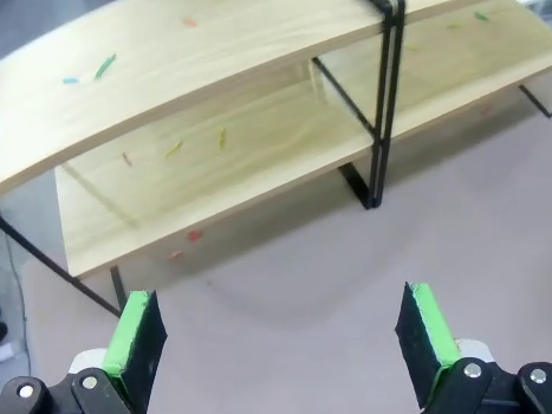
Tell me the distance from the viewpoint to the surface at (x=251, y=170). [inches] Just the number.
20
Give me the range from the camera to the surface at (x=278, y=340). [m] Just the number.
0.56
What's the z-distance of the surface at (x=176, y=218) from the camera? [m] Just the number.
0.49
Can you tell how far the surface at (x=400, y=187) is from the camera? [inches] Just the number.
26
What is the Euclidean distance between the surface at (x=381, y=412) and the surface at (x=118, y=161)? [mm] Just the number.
472
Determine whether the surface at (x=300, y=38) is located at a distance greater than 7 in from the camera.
Yes
